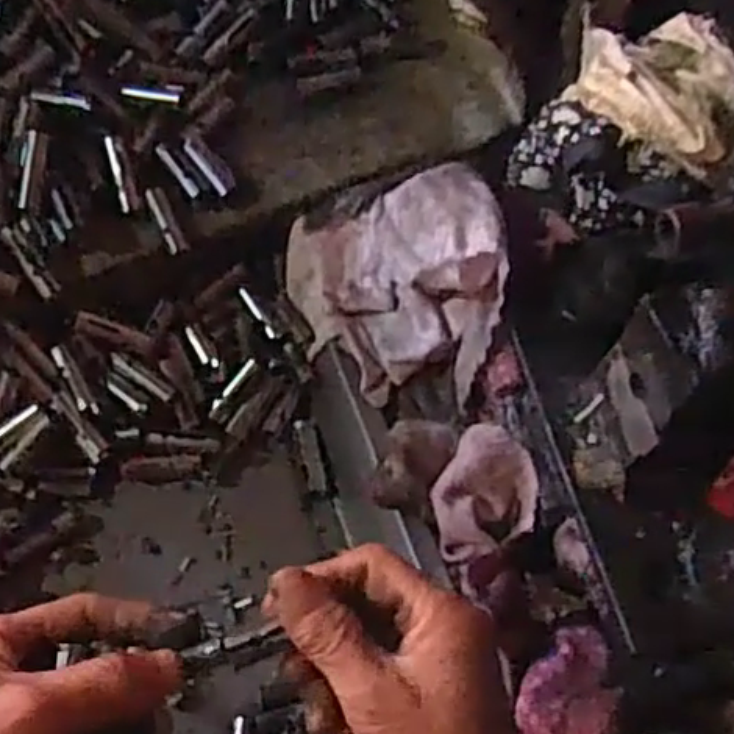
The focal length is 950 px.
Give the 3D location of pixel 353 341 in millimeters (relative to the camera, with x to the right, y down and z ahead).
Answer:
(-7, -12, 470)

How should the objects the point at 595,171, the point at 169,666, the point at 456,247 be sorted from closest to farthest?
the point at 169,666 < the point at 595,171 < the point at 456,247

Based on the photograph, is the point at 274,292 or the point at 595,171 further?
the point at 274,292

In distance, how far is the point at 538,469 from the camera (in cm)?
41.9

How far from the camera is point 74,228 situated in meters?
0.451

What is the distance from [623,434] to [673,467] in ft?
0.079

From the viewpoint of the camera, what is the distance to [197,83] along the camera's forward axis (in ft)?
1.644

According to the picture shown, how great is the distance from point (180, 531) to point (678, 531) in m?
0.228

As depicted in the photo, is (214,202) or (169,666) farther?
(214,202)

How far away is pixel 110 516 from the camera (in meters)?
0.458

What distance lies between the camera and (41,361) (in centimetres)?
45.5

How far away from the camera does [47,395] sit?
17.93 inches

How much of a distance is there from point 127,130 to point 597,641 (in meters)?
0.324

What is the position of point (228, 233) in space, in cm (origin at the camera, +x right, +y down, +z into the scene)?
(-7.0, -6.6, 48.0)

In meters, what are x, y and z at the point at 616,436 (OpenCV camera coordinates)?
(0.103, 0.030, 0.407)

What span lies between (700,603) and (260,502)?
0.205m

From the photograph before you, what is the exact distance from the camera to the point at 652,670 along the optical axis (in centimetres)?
38.8

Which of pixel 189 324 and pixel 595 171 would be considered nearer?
pixel 595 171

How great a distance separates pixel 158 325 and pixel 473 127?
0.192m

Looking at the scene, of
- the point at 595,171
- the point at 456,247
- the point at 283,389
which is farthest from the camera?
the point at 283,389

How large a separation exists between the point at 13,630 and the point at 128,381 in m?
0.171

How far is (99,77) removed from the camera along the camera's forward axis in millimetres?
484

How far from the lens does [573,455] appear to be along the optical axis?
41.1cm
